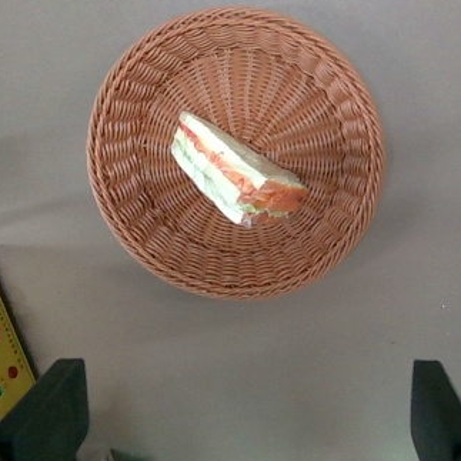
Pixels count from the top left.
Move the end effector until it points at the sandwich at (236, 170) — how far in each direction, sideways and vertical, in inches? Answer in a sentence.

I'd say 1.5 inches to the left and 0.6 inches up.

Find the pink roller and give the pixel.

I can't find the pink roller in this picture.

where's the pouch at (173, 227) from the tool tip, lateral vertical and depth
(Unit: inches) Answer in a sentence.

I can't see the pouch here.

